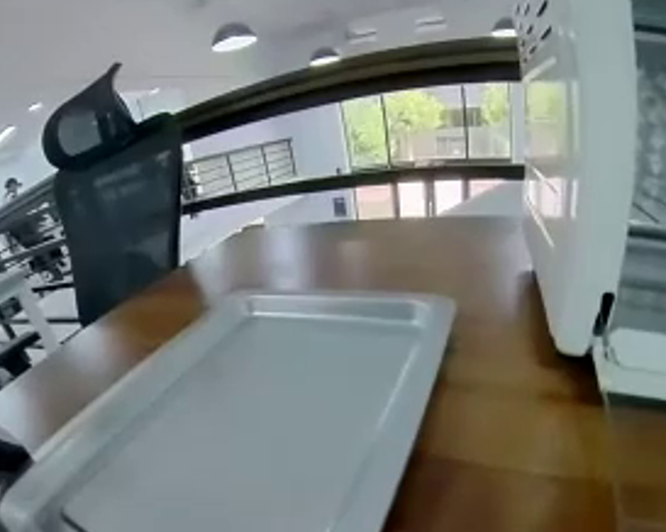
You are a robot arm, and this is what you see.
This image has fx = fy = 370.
The surface at column 74, row 152 is how far from the camera, in cm? Somewhere near 77.7 cm.
The surface at column 354, row 406 is how far from the camera, in cm? Somewhere near 21.0 cm.
The surface at column 235, row 364 is how far from the camera, in cm? Somewhere near 26.8 cm.
The surface at column 84, row 230 is how far from the camera, in cm? Somewhere near 82.4 cm.
The surface at column 98, row 267 is how far from the camera, in cm? Somewhere near 80.7 cm.
The surface at column 232, row 381 is how far from the camera, in cm? Somewhere near 24.7 cm.
Need depth of the surface at column 486, row 325 from the camera. I need it in cm. 28.1 cm or so.
